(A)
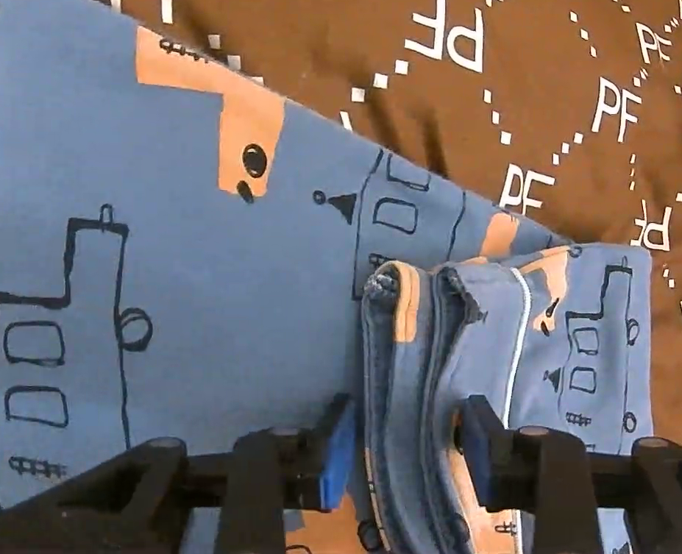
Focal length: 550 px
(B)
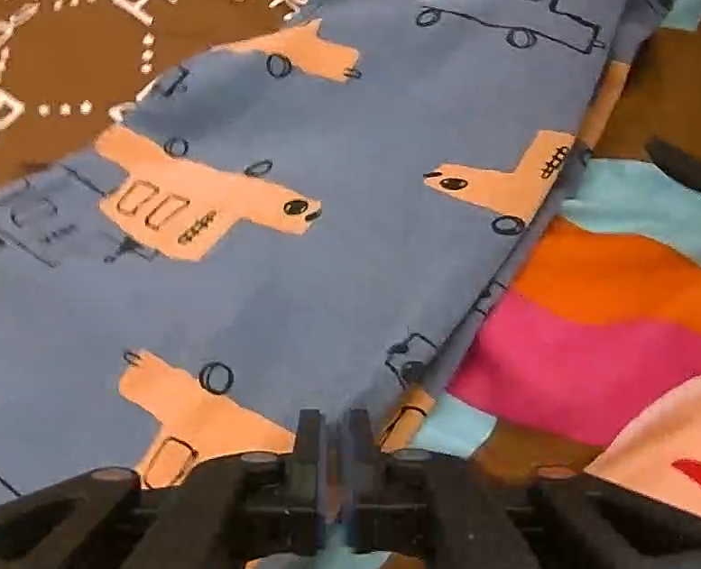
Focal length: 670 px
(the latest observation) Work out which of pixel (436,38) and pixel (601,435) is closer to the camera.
Pixel (601,435).
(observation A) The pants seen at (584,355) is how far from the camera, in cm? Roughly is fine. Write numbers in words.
Twenty centimetres.
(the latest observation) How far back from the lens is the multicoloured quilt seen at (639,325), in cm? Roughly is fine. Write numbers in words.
Seventeen centimetres.
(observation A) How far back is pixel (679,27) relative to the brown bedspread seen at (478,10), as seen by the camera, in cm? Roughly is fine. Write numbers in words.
Eight centimetres.
